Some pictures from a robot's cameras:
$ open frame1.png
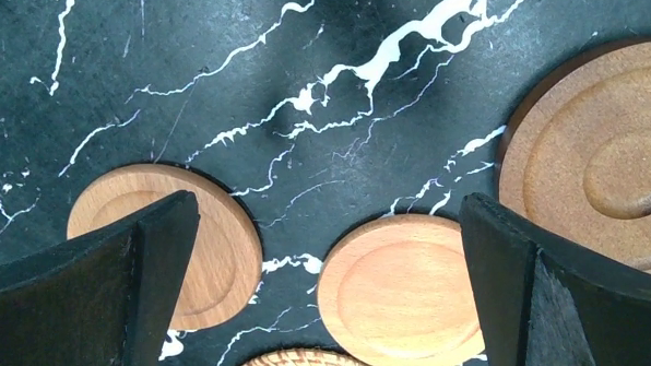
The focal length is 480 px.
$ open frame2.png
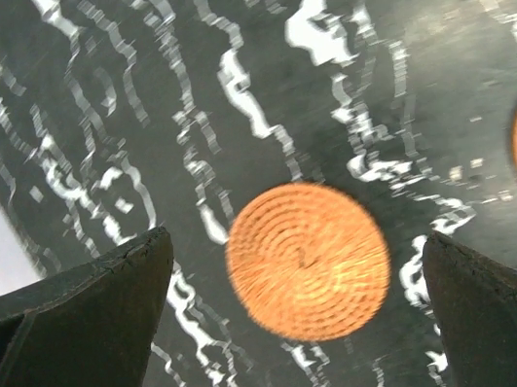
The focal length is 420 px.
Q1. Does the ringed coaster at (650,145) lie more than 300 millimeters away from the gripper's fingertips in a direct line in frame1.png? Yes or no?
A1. No.

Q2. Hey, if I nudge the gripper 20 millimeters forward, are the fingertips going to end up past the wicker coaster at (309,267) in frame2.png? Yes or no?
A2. No.

